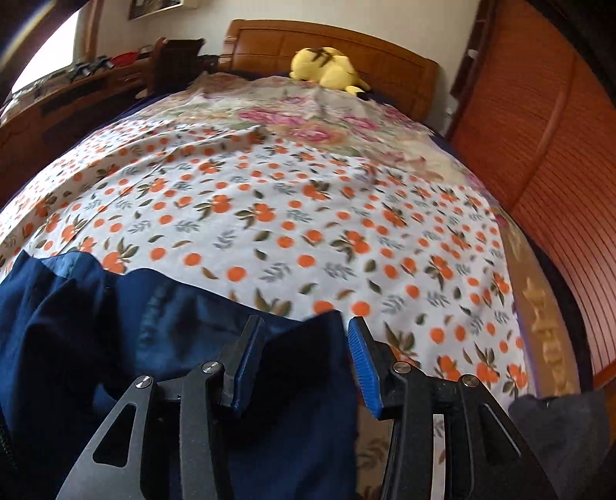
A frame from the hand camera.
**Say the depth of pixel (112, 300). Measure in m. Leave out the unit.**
0.171

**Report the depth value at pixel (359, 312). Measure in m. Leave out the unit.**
0.244

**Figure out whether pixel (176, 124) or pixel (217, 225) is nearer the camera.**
pixel (217, 225)

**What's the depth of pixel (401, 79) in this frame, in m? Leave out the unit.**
1.113

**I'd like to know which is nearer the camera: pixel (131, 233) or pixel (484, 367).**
pixel (484, 367)

